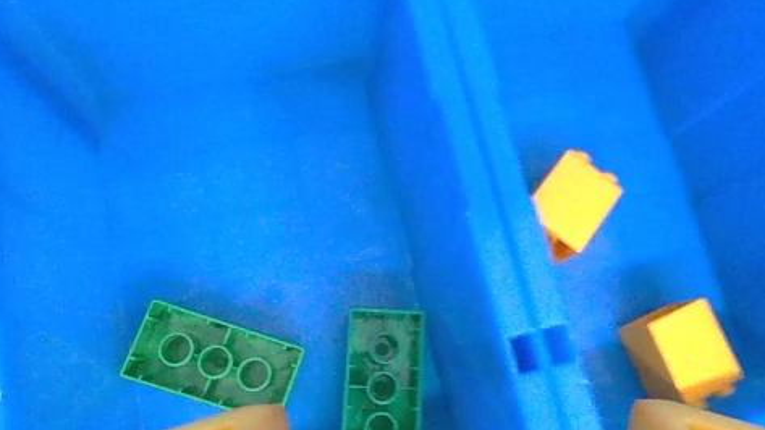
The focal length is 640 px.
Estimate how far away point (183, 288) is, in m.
0.28
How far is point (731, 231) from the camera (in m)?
0.30
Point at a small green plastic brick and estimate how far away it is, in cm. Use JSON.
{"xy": [204, 359], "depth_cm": 25.5}
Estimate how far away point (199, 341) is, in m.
0.26
